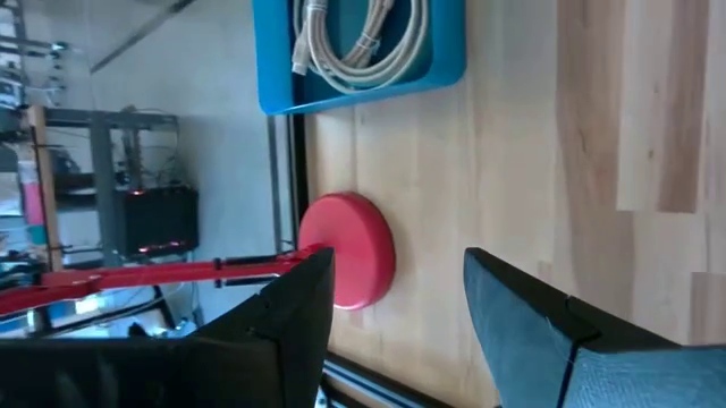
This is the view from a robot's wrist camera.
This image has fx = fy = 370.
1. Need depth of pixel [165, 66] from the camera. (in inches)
114.5 inches
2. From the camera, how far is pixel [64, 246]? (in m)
2.572 metres
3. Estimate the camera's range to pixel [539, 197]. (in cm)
31.3 centimetres
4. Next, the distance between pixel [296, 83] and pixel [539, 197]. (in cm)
34.1 centimetres
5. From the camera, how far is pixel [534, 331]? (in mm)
66 millimetres
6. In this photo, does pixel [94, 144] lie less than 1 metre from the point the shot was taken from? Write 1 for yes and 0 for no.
0
